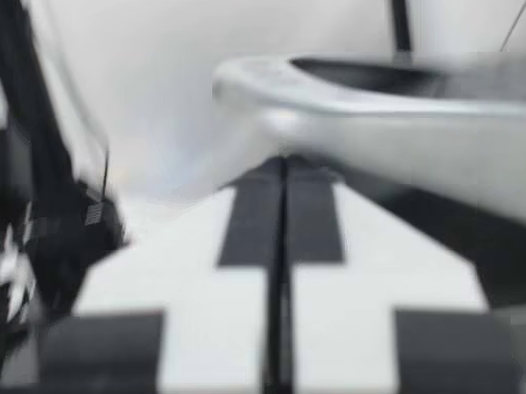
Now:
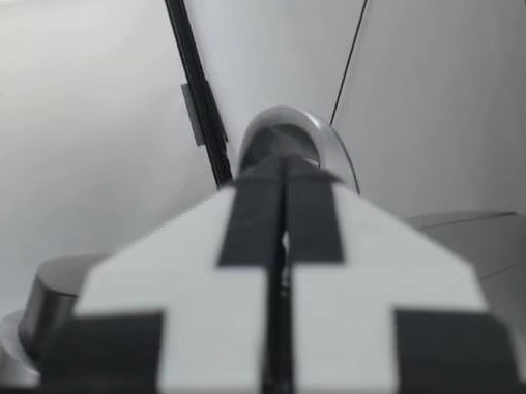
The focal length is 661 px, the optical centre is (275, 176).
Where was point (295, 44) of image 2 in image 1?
out of view
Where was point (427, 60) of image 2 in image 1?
out of view
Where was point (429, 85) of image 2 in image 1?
out of view
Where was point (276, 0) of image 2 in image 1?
out of view
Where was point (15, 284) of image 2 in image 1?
[164, 112]
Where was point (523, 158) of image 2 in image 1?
out of view
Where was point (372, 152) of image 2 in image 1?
out of view
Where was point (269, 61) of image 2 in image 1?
out of view
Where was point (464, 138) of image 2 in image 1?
out of view
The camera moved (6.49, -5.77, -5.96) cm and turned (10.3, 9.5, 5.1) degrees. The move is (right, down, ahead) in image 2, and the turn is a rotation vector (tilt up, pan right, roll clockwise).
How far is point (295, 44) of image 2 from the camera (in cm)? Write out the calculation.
In image 1: out of view, so can't triangulate
Depth by eye ~ 60.1 cm
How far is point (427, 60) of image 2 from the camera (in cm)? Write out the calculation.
In image 1: out of view, so can't triangulate
Depth by eye ~ 44.7 cm
